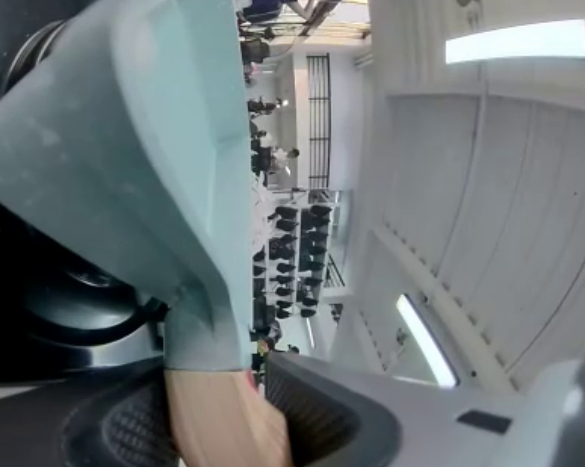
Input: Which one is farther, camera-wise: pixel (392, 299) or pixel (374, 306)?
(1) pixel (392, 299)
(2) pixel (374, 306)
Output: 2
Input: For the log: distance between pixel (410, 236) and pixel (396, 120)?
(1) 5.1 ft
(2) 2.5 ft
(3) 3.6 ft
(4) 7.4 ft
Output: 1
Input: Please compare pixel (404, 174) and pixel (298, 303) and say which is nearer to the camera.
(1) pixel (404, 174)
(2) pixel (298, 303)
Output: 1
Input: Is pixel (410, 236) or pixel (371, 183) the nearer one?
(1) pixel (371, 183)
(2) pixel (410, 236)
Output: 2
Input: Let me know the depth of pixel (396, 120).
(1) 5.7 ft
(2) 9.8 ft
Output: 2
